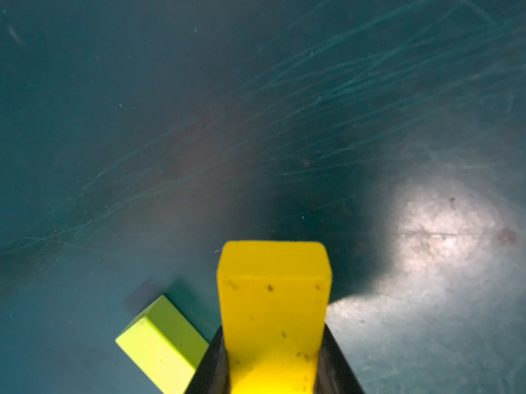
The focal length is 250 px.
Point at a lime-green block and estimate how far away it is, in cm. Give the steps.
Location: (161, 341)
Edge pixels: (144, 372), (192, 326)
Size in pixels = √((192 − 144)² + (372 − 326)²) = 66 px
Actual size ≈ 3.2 cm
Distance from the camera = focal length × actual size ÷ size in pixels = 250 × 3.2 ÷ 66 = 12.1 cm
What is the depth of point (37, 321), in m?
0.161
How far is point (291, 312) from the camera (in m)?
0.071
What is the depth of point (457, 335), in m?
0.090
